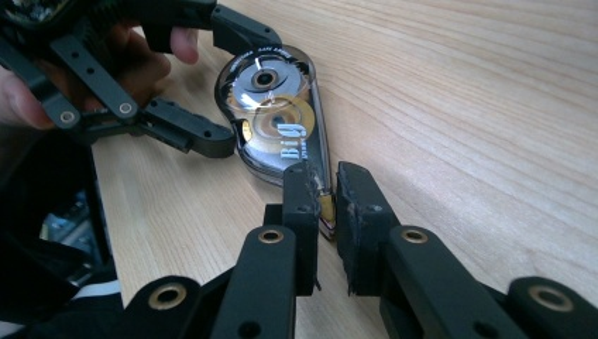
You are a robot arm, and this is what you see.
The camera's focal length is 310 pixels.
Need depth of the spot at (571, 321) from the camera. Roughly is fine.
5 cm.

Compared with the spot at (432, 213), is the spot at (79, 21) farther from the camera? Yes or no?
Yes.

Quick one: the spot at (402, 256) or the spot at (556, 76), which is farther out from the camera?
The spot at (556, 76).

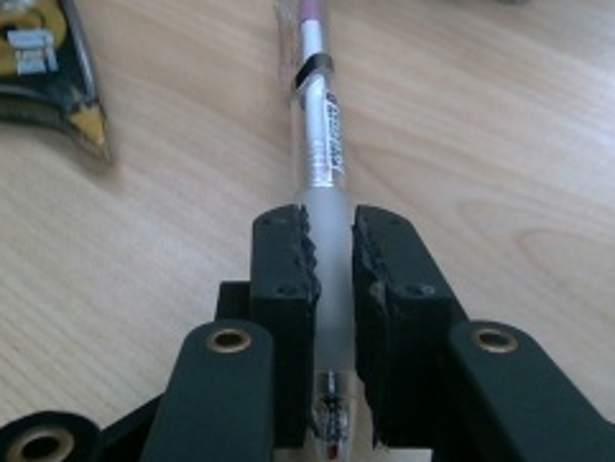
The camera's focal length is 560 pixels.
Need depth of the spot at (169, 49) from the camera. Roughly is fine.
17 cm.

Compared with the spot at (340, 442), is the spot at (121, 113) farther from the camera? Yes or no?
Yes.

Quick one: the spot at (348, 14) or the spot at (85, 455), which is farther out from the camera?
The spot at (348, 14).

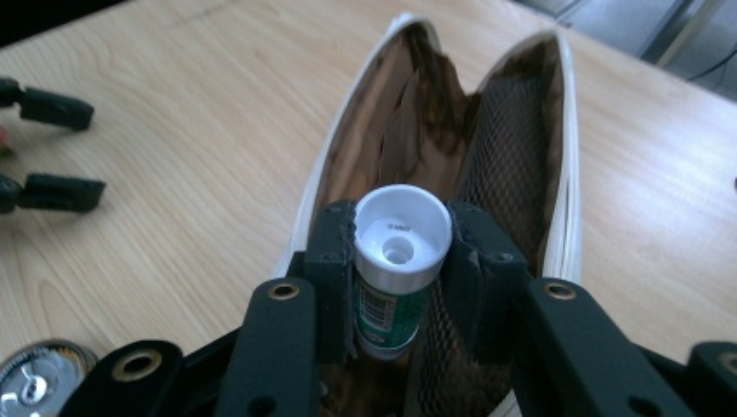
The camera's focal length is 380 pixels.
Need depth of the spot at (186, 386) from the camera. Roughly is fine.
6 cm.

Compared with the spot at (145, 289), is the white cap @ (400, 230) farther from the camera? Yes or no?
No.

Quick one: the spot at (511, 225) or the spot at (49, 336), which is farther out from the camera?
The spot at (49, 336).

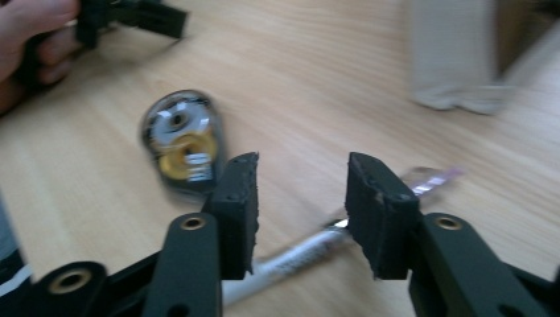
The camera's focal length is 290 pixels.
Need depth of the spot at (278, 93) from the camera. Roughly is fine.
19 cm.

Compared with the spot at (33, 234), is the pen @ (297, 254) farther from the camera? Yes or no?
No.

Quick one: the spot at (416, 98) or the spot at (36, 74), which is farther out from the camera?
The spot at (36, 74).

